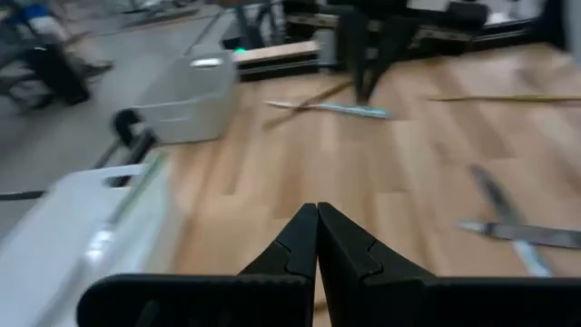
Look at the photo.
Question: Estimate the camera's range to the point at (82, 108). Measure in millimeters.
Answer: From where the picture was taken, the point at (82, 108) is about 2892 millimeters away.

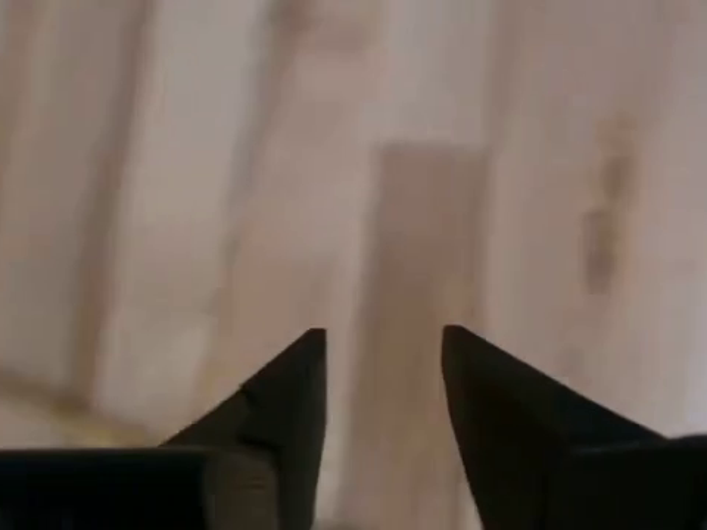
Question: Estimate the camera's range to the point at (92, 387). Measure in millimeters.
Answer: From where the picture was taken, the point at (92, 387) is about 167 millimeters away.

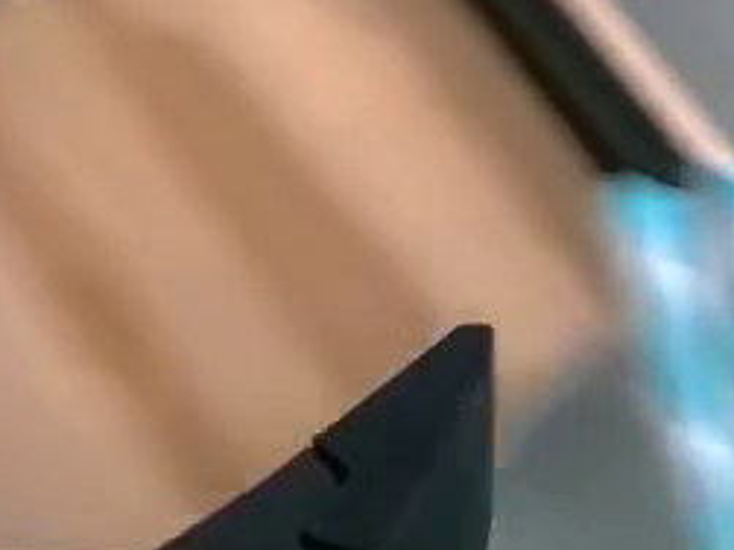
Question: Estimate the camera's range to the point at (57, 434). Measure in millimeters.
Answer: From where the picture was taken, the point at (57, 434) is about 238 millimeters away.

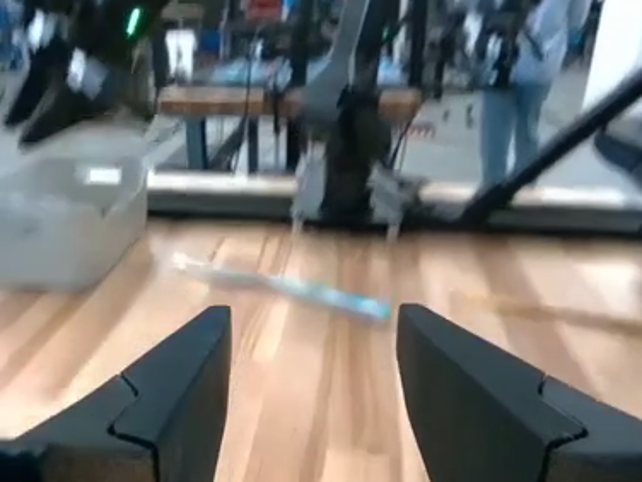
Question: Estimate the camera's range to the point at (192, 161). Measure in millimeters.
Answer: From where the picture was taken, the point at (192, 161) is about 1751 millimeters away.

